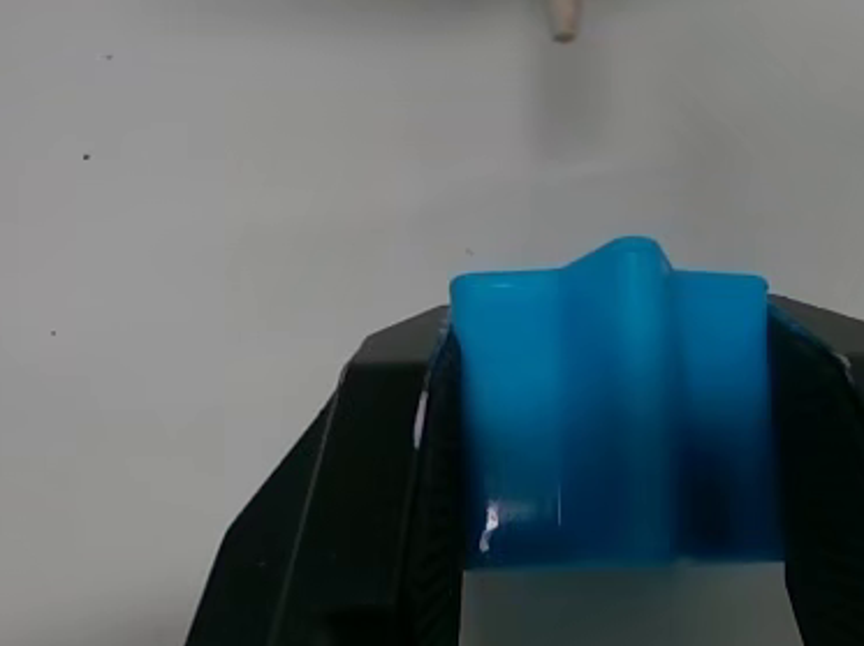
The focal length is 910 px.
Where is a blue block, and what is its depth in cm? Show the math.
Location: (617, 364)
Opposite edges: (606, 247), (624, 564)
Span in pixels = sqrt((624 - 606)^2 + (564 - 247)^2) = 318 px
Real span ≈ 2.9 cm
Depth = focal length * real span / span in pixels = 910 * 2.9 / 318 = 8.3 cm
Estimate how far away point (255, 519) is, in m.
0.07
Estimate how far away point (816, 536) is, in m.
0.07
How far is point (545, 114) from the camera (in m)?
0.12
